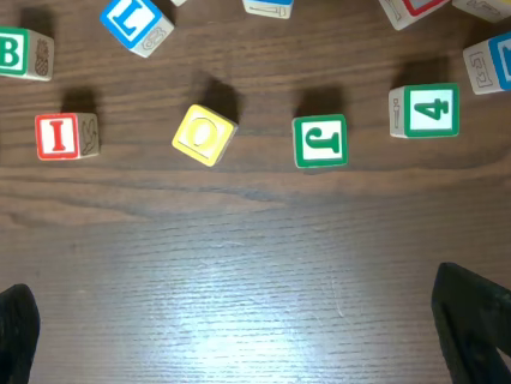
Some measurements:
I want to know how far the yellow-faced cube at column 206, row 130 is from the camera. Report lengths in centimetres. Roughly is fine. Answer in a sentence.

The yellow-faced cube at column 206, row 130 has a depth from the camera of 24 centimetres.

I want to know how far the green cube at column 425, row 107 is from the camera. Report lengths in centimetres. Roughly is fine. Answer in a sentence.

The green cube at column 425, row 107 has a depth from the camera of 22 centimetres.

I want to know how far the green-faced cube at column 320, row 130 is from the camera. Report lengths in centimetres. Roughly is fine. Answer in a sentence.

The green-faced cube at column 320, row 130 has a depth from the camera of 23 centimetres.

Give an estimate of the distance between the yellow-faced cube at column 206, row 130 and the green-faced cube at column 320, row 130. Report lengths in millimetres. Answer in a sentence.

The straight-line distance between the yellow-faced cube at column 206, row 130 and the green-faced cube at column 320, row 130 is 68 millimetres.

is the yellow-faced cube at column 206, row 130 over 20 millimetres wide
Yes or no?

yes

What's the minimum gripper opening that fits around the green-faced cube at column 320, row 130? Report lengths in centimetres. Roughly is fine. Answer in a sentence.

The green-faced cube at column 320, row 130 is approximately 3 centimetres in width.

